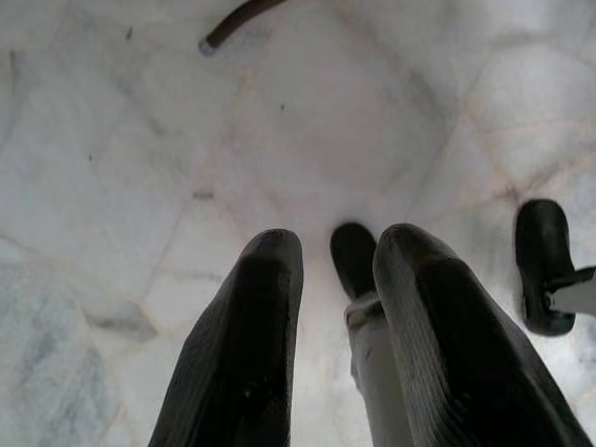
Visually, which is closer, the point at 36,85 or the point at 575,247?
the point at 575,247

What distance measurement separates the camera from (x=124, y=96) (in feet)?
2.265

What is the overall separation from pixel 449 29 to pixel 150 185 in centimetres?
52.0

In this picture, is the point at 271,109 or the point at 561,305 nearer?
the point at 561,305

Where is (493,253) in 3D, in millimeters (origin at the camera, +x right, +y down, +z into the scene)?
(293, 45, 638)

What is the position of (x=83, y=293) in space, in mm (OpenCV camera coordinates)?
(-349, 113, 707)

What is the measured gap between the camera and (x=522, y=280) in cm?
63.4

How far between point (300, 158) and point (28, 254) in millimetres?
473

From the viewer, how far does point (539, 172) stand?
62.9cm

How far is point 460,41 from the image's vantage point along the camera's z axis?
63.4 cm

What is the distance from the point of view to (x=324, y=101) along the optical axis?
653 mm

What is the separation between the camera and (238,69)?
0.665 meters

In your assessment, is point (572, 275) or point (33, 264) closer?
point (572, 275)

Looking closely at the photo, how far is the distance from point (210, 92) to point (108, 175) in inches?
8.35

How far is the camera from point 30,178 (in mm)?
712

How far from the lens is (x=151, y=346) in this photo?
69.8cm

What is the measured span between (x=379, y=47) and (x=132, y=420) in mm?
706

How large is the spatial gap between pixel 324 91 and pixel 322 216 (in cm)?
19.1

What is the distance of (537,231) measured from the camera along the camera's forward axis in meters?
0.610

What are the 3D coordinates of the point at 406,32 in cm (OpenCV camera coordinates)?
(16.4, -29.0, 63.9)

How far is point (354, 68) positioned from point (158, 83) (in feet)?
1.011
